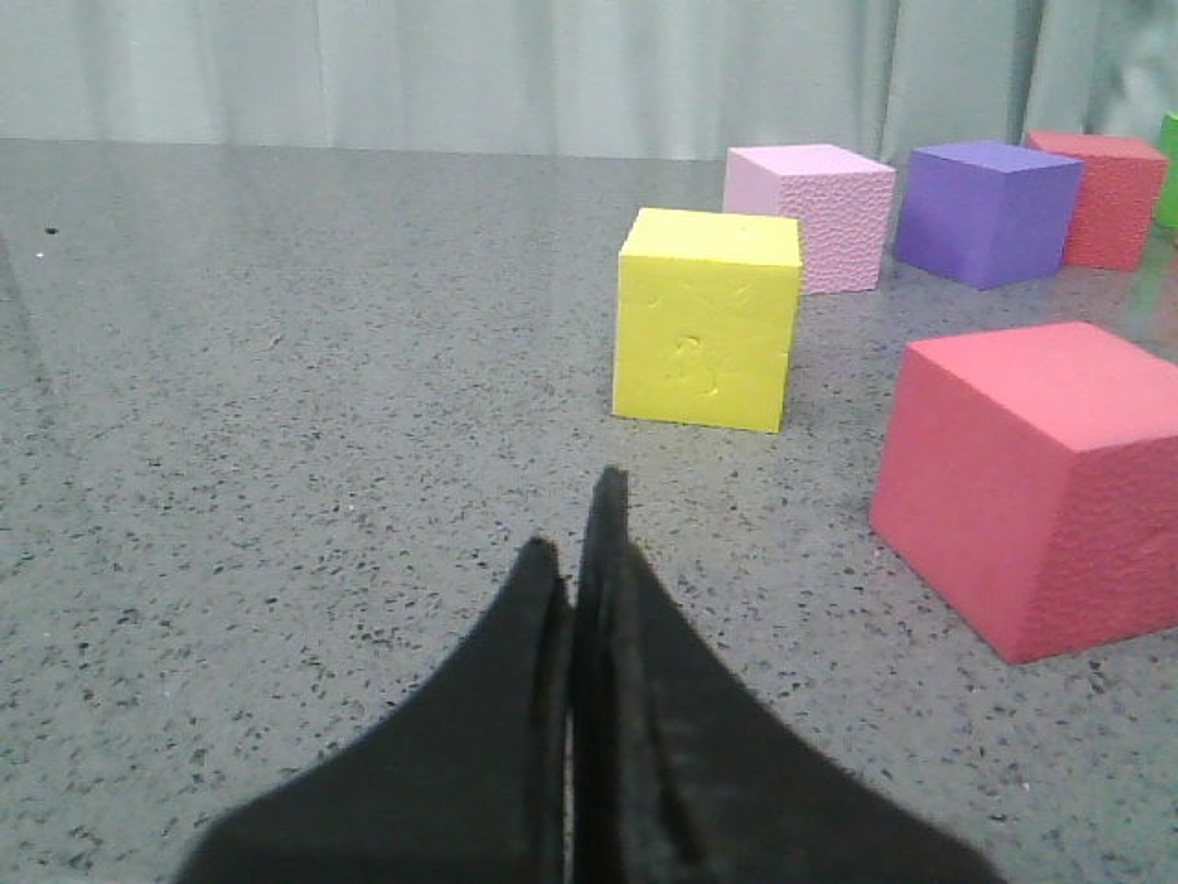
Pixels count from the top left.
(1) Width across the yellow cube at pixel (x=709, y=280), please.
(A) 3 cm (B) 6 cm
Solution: B
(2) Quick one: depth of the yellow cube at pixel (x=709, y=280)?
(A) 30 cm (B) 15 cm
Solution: A
